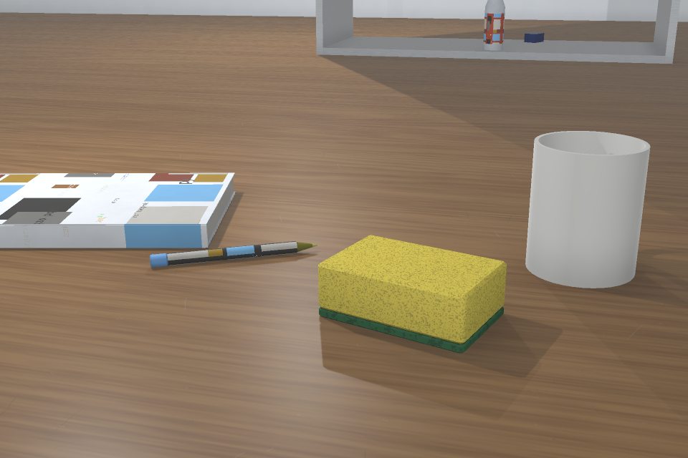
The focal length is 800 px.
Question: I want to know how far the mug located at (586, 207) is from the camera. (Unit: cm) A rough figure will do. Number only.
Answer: 59

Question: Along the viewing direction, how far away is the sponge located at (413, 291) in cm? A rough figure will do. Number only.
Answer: 51

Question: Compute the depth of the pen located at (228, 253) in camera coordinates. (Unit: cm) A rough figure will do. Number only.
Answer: 66

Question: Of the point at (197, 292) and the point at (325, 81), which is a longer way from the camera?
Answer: point at (325, 81)

